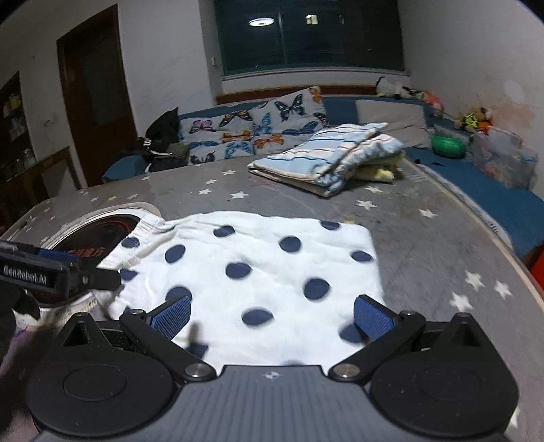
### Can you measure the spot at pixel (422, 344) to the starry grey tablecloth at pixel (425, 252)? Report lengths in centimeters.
18.9 cm

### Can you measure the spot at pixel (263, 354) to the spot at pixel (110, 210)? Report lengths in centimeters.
45.1 cm

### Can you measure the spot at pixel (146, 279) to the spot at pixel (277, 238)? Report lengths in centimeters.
12.2 cm

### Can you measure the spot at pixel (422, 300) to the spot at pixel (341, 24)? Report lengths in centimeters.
300.1 cm

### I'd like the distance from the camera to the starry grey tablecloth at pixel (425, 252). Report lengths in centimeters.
23.2 cm

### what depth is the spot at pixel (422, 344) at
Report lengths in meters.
0.077 m

